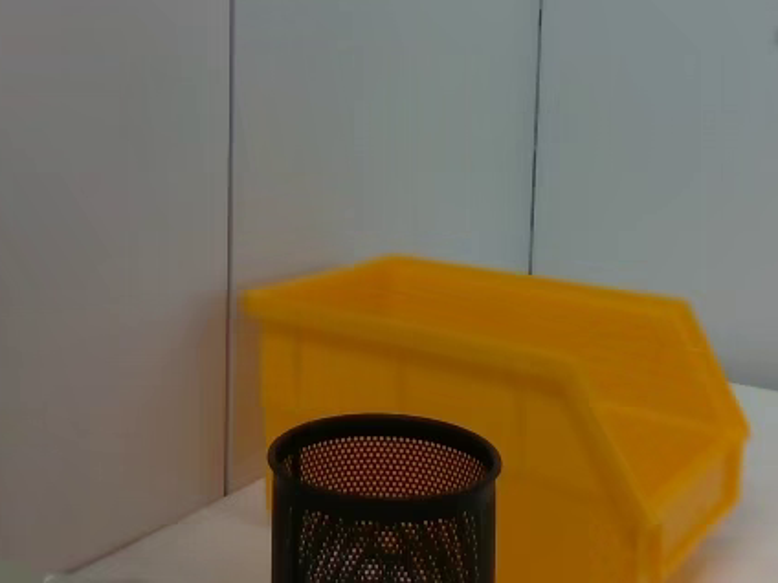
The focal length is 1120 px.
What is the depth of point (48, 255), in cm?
48.9
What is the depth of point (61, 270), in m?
0.50
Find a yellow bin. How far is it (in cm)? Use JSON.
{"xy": [580, 395], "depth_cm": 46.4}
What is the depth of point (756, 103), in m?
0.86
